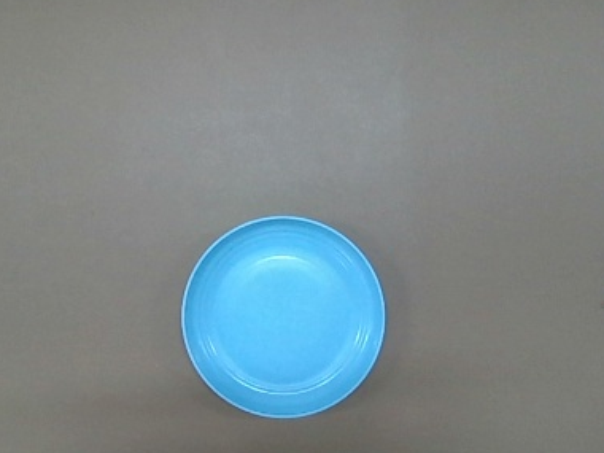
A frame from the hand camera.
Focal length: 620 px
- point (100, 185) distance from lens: 61.1 cm
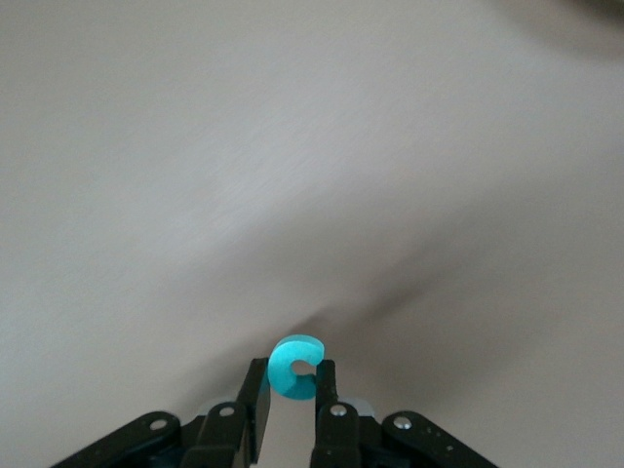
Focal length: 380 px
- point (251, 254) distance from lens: 20.4 cm
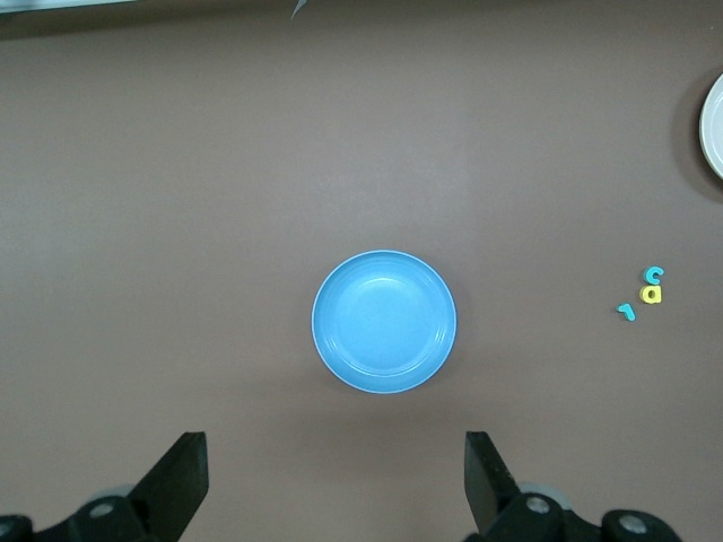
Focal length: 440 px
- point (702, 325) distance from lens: 60.5 cm
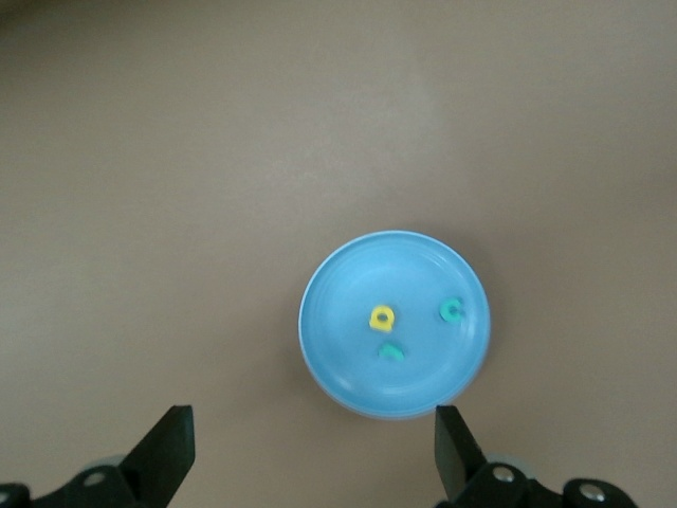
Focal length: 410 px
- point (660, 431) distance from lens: 45.8 cm
